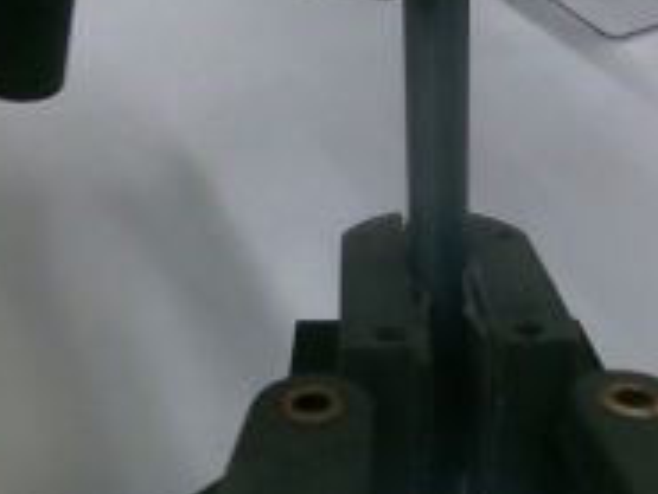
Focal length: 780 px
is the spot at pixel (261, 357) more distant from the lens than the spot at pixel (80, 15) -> No
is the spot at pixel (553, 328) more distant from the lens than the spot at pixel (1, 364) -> No
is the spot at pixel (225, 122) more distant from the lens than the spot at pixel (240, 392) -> Yes
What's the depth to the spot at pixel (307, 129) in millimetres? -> The camera is 277 millimetres from the spot at pixel (307, 129).
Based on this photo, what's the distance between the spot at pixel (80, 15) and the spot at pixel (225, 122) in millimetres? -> Close to 114 millimetres.
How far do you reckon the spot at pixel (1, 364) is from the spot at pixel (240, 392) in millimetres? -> About 68 millimetres apart.
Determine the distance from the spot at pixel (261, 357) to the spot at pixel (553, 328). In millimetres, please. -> I'd say 139 millimetres.
